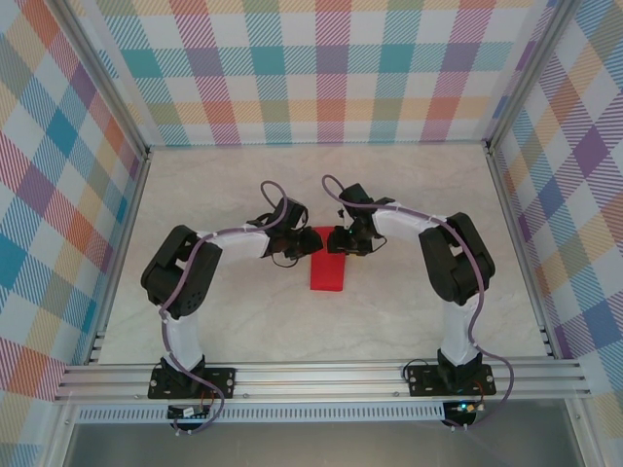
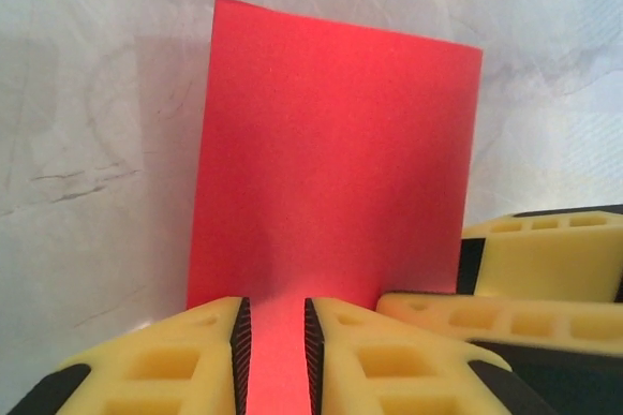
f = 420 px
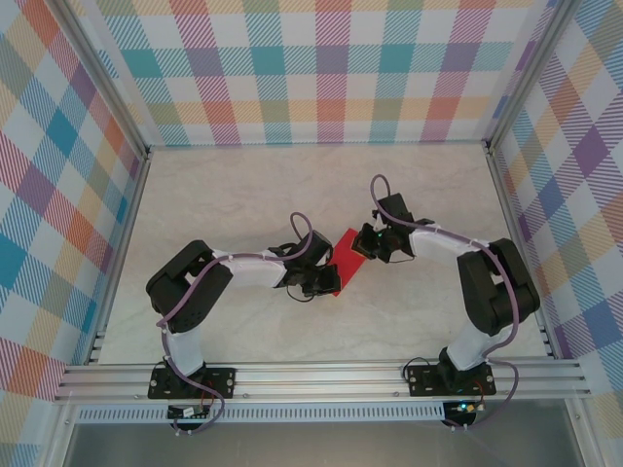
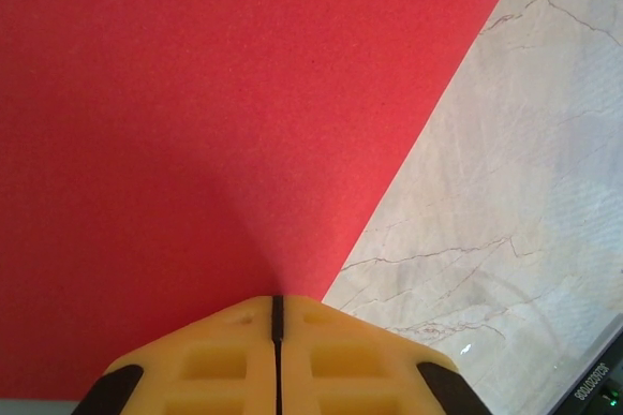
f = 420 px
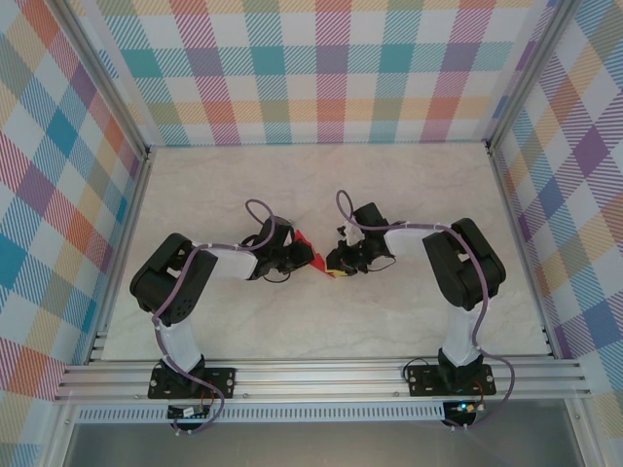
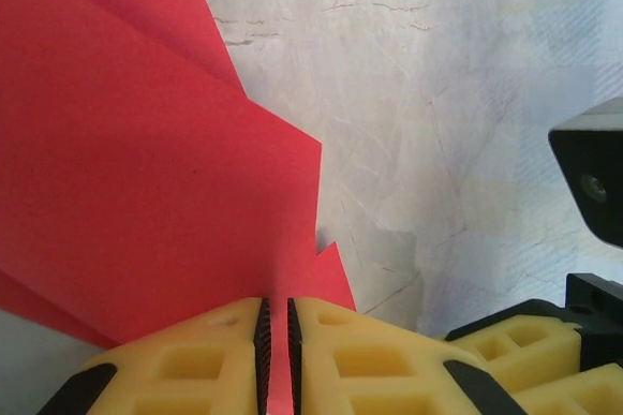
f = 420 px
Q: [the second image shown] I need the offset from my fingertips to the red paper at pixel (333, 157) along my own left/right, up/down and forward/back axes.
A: right by 1.5 centimeters, then up by 2.3 centimeters, then forward by 3.3 centimeters
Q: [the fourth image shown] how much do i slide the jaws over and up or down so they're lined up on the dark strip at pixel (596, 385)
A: right by 23.2 centimeters, then down by 20.7 centimeters
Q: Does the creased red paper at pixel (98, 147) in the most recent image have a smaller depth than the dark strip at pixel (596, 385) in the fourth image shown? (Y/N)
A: Y
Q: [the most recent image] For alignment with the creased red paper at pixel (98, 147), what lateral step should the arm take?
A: left by 2.8 centimeters
